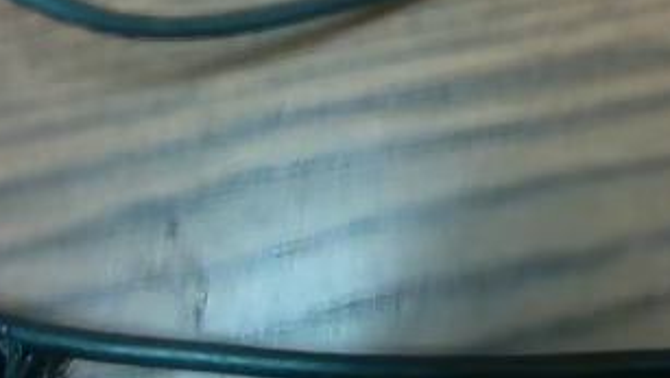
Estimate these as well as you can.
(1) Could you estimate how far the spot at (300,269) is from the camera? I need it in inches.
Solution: 4.2 inches
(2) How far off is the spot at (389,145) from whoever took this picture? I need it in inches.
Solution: 4.4 inches
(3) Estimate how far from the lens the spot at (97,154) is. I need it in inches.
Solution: 4.5 inches
